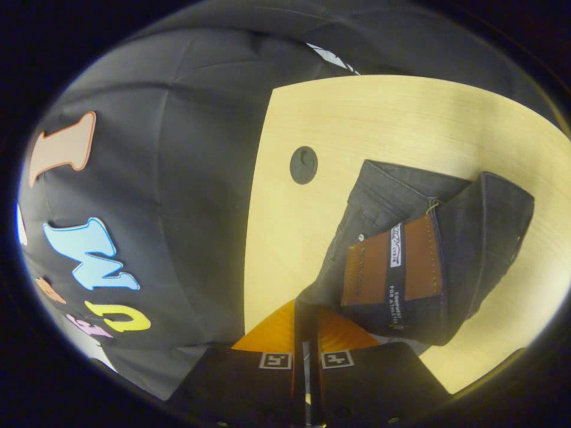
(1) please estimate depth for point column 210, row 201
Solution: 490 millimeters
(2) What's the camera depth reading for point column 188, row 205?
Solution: 467 millimeters
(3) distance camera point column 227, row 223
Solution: 539 millimeters
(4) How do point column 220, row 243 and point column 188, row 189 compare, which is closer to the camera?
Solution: point column 188, row 189
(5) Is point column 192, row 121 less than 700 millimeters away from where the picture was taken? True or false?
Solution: true
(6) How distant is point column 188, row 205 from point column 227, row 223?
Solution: 129 millimeters
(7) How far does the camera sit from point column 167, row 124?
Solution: 368 millimeters
